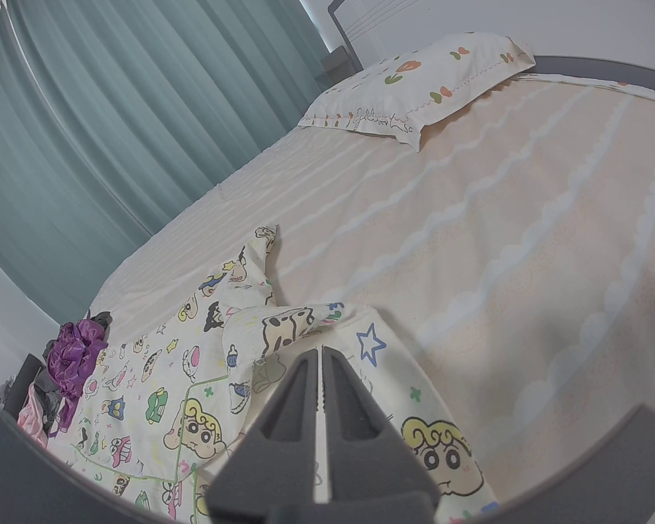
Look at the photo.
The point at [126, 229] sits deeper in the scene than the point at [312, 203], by 88 centimeters.
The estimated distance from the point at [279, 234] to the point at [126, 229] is 159 centimeters.
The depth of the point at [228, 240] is 43 centimeters.
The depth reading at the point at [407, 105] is 30 centimeters.
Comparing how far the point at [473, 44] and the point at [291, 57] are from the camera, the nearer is the point at [473, 44].
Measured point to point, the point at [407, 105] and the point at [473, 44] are 25 centimeters apart.
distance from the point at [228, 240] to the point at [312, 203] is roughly 19 centimeters
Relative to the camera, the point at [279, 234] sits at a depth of 34 centimeters.
